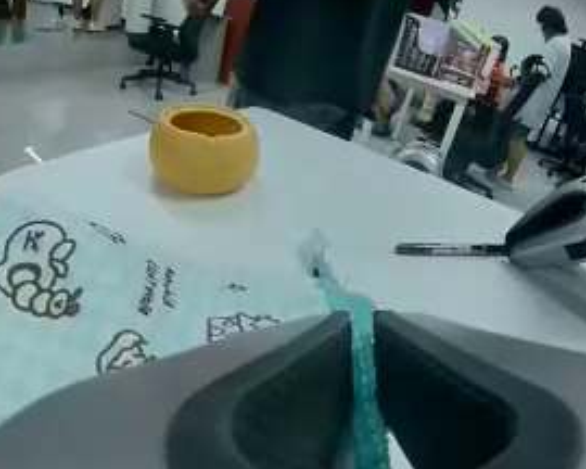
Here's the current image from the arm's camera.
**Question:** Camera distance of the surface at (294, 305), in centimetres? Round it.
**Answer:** That's 21 cm.

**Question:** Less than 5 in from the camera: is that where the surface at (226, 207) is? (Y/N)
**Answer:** N

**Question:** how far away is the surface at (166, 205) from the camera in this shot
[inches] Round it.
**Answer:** 10 in, roughly.

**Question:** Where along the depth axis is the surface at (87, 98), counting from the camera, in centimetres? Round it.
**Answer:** Looks like 225 cm.

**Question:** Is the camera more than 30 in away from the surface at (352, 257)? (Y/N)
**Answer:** N

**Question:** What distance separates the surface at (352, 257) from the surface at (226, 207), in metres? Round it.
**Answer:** It's about 0.11 m.

